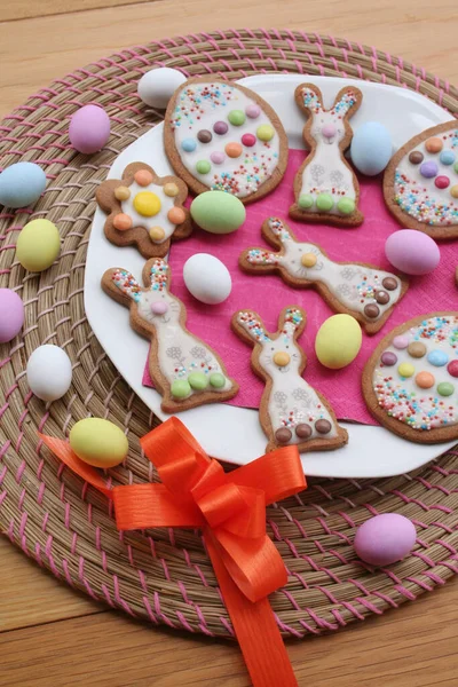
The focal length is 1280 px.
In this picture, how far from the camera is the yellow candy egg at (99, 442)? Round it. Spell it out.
Seventy-six centimetres

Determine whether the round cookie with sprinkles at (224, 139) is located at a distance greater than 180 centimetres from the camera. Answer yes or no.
No

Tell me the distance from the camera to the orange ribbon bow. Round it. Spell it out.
Seventy-five centimetres

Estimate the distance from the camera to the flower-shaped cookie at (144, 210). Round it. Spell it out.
Eighty-one centimetres

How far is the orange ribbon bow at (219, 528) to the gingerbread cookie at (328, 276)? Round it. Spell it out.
Eighteen centimetres

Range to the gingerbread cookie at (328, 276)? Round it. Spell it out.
Eighty-one centimetres

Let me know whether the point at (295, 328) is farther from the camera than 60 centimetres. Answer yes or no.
Yes

